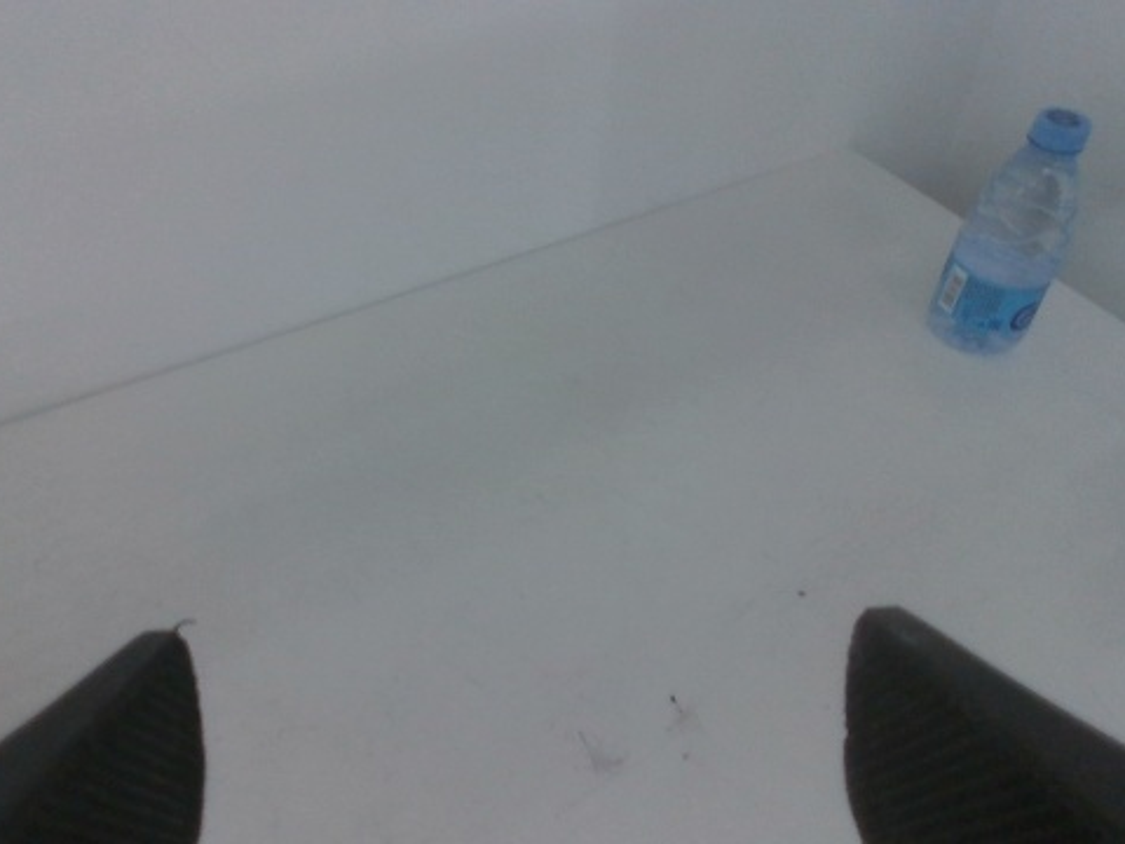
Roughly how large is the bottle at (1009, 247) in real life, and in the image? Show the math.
Physical span ≈ 16.1 cm
Endpoints: (959, 349), (1076, 114)
Span in pixels = √((1076 − 959)² + (349 − 114)²) = 263 px
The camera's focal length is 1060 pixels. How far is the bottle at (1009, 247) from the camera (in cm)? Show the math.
Distance from the camera = focal length × physical span ÷ span in pixels = 1060 × 16.1 ÷ 263 = 64.9 cm
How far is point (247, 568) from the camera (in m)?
0.59
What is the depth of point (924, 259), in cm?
80.2
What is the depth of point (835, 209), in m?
0.85
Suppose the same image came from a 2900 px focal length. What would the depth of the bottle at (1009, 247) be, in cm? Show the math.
Distance from the camera = focal length × physical span ÷ span in pixels = 2900 × 16.1 ÷ 263 = 177.5 cm
